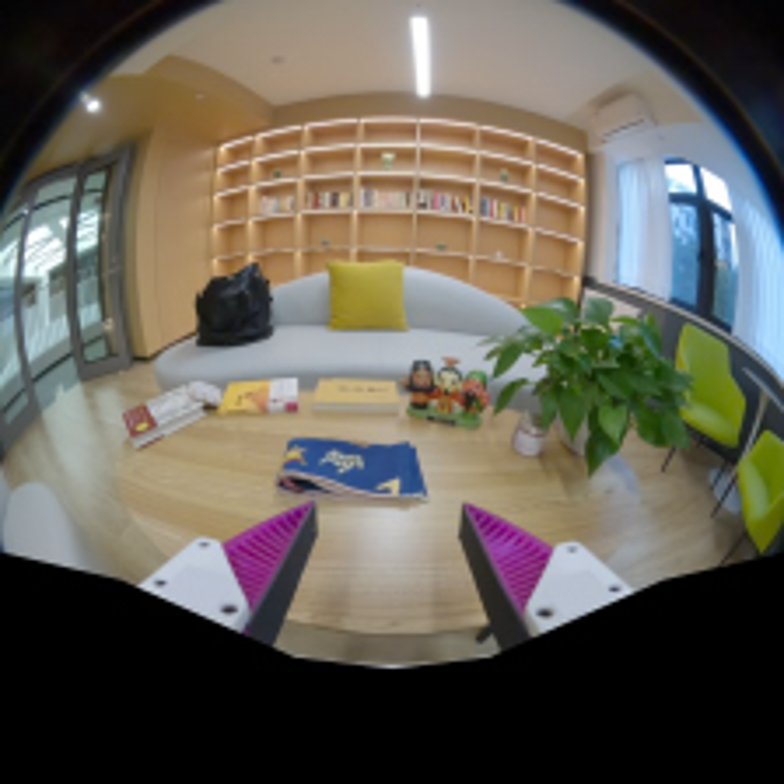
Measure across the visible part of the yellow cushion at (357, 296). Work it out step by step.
Real size ~ 38.0 cm
Edge pixels: (329, 298), (402, 293)
Size in pixels = sqrt((402 - 329)**2 + (298 - 293)**2) = 73 px
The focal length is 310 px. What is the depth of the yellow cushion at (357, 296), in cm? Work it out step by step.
Distance from the camera = focal length * real size / size in pixels = 310 * 38.0 / 73 = 161.4 cm
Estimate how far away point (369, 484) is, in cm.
49.3
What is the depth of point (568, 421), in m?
0.43
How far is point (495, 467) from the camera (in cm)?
55.9
